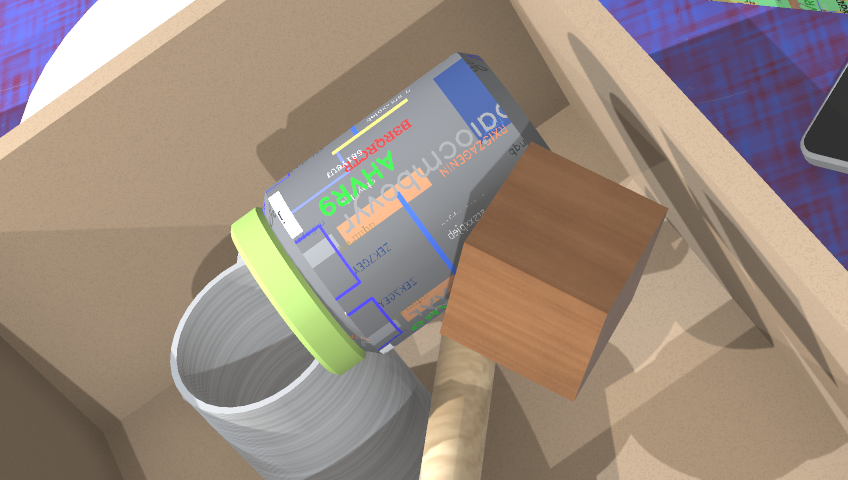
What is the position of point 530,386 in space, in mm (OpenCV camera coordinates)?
(46, 64, 847)

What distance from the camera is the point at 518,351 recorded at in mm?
669

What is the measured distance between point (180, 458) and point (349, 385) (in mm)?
156

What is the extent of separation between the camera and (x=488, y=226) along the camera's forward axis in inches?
25.49

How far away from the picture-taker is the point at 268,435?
78.2cm

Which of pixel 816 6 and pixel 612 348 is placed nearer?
pixel 612 348

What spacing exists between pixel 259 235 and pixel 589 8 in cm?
14.8

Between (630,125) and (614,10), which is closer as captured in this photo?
(630,125)

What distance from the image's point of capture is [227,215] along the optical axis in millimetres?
889

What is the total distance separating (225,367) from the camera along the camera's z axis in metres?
0.837

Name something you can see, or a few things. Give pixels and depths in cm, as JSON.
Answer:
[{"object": "jar", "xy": [385, 213], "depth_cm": 70.4}, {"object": "mug", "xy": [308, 414], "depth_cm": 77.7}]

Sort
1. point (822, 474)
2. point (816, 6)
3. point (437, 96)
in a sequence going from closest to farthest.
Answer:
point (437, 96) < point (822, 474) < point (816, 6)

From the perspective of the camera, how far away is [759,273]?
27.32 inches

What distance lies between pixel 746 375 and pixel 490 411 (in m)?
0.115

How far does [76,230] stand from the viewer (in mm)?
859

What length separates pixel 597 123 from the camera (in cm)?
87.5

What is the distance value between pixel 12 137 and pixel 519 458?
0.254m

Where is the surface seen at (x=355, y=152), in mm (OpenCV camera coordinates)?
(-25, -32, 717)
